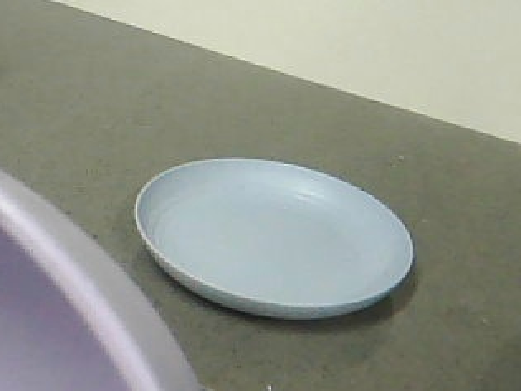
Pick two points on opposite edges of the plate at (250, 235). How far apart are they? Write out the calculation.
True span ≈ 21.7 cm
Edge pixels: (135, 214), (410, 264)
Span in the image = sqrt((410 - 135)^2 + (264 - 214)^2) = 280 px
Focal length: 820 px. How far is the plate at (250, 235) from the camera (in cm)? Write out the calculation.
Depth = focal length * true span / span in the image = 820 * 21.7 / 280 = 63.5 cm
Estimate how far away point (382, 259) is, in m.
0.66
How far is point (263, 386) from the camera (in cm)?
52.9
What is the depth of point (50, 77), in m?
0.92
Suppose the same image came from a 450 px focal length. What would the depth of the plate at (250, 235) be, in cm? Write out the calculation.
Depth = focal length * true span / span in the image = 450 * 21.7 / 280 = 34.9 cm
